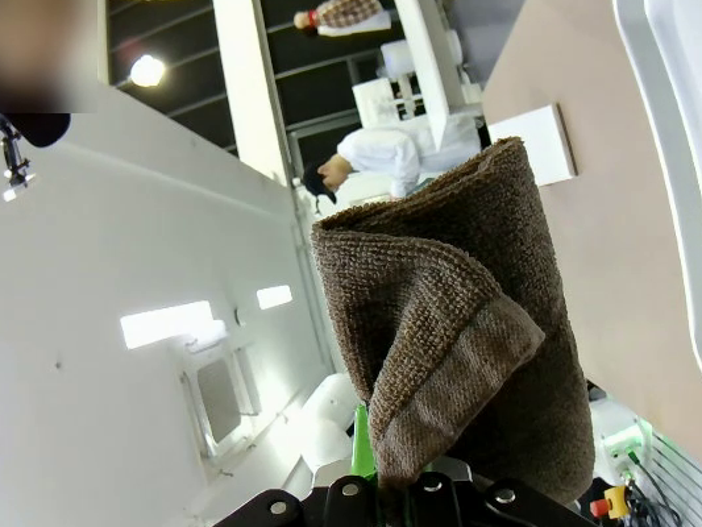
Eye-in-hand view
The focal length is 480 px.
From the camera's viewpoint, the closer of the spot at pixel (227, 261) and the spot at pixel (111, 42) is the spot at pixel (227, 261).
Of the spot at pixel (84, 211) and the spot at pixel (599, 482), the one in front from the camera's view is the spot at pixel (599, 482).
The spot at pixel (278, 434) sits 3.98 m from the camera.
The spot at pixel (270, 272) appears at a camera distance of 4.96 m.
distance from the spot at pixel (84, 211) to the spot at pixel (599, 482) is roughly 2.56 m
